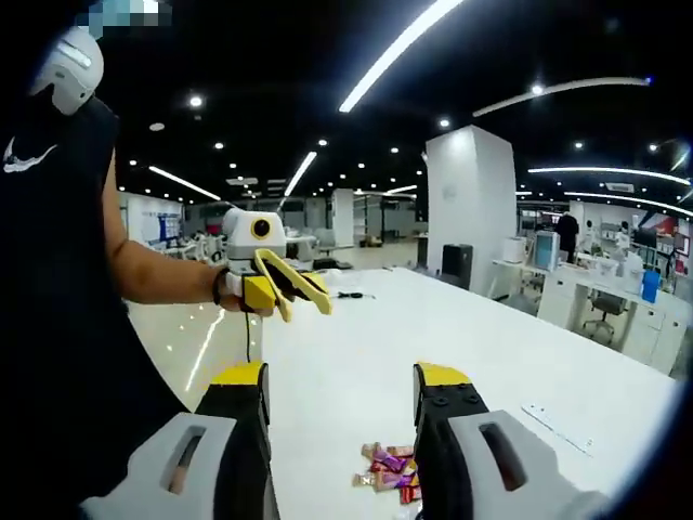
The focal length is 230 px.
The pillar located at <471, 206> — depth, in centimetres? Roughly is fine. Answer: That's 251 centimetres.
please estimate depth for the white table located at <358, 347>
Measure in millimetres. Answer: I'd estimate 765 millimetres.
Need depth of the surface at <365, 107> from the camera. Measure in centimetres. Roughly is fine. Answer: 262 centimetres from the camera.
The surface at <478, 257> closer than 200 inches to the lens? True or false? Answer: true
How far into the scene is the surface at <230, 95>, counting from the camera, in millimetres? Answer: Roughly 2034 millimetres.
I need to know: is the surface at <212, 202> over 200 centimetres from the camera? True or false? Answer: true
